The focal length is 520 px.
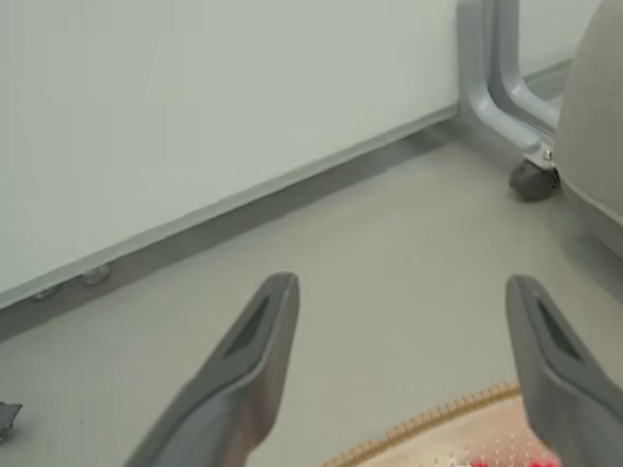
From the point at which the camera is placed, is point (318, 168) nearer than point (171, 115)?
No

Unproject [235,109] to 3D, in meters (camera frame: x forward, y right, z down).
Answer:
(0.637, -0.085, -0.145)

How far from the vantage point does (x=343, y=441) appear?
1.612 ft

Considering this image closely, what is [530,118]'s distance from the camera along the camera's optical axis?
736mm

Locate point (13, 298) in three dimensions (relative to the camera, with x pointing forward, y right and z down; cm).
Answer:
(64.6, -34.2, 7.6)

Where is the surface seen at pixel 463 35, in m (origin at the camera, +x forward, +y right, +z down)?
(0.704, 0.209, -0.272)

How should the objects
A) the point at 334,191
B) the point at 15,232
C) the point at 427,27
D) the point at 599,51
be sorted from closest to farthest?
1. the point at 599,51
2. the point at 15,232
3. the point at 427,27
4. the point at 334,191

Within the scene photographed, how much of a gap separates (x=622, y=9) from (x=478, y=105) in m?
0.317

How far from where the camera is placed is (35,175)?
0.583 metres

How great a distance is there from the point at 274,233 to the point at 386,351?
0.259 meters

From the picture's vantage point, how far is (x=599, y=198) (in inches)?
19.37

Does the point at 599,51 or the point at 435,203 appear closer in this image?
the point at 599,51

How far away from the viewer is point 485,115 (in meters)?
0.728

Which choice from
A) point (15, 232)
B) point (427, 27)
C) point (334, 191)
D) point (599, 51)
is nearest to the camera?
point (599, 51)

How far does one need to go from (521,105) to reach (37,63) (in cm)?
60.2

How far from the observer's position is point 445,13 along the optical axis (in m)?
0.685

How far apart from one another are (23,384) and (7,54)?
14.18 inches

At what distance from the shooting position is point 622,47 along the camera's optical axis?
42.2 cm

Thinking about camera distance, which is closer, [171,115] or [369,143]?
[171,115]

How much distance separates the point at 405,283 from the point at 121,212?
1.131 feet

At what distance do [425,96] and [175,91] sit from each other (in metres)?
0.344

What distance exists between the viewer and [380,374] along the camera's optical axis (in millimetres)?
536

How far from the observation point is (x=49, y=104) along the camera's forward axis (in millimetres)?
553
